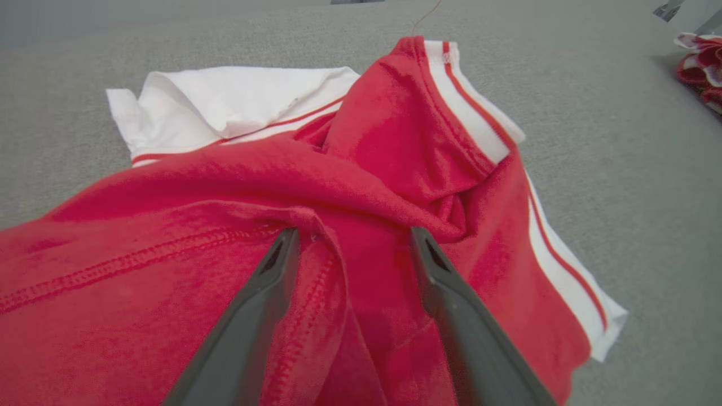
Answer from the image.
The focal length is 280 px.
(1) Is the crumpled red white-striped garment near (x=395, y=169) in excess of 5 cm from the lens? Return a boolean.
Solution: True
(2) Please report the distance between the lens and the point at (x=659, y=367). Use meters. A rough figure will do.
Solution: 0.14 m
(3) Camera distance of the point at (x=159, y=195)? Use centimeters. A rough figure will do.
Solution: 11 cm
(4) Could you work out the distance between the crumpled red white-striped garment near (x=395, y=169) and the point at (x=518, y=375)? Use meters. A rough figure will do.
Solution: 0.09 m
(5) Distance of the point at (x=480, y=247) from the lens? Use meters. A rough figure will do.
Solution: 0.11 m
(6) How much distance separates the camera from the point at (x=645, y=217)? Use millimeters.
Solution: 171 mm
